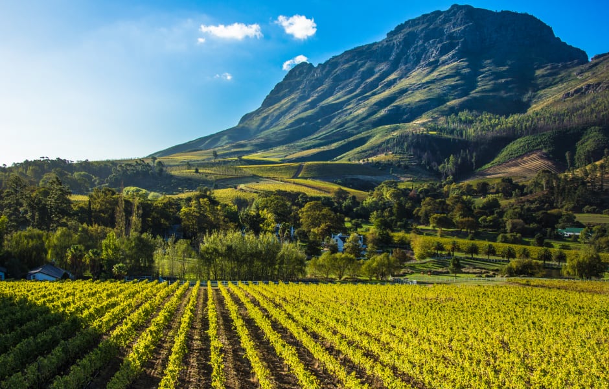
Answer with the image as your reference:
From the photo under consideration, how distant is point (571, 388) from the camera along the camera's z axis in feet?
64.7

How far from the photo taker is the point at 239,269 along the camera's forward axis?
73.2 metres

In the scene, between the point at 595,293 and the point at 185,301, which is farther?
the point at 595,293

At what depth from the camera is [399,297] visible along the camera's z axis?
49125 millimetres

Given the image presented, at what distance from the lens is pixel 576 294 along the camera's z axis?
2179 inches

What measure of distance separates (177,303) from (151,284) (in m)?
16.3

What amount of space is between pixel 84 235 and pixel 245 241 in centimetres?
3471

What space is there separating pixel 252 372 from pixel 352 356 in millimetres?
6370

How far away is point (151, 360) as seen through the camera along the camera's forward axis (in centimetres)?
2383

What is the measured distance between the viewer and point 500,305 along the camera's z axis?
150ft

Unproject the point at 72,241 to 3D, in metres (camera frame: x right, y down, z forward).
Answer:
(-45.84, 9.27, 71.94)

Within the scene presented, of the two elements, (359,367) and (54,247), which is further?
(54,247)

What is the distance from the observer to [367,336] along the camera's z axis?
92.8 ft

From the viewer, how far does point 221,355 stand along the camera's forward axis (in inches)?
885

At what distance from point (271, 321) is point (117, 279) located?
43.3m

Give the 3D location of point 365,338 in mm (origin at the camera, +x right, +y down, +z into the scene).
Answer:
(4520, 10642, 26906)

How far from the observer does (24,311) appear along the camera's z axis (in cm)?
3033

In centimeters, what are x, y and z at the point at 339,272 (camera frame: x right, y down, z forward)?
(754, 1667, 7781)

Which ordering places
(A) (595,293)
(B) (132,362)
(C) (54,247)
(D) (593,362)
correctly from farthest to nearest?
(C) (54,247), (A) (595,293), (D) (593,362), (B) (132,362)

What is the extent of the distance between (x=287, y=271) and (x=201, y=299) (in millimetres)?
28848

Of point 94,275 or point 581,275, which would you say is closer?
point 94,275

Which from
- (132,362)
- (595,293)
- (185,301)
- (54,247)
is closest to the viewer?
(132,362)

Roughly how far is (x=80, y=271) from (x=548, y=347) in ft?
238
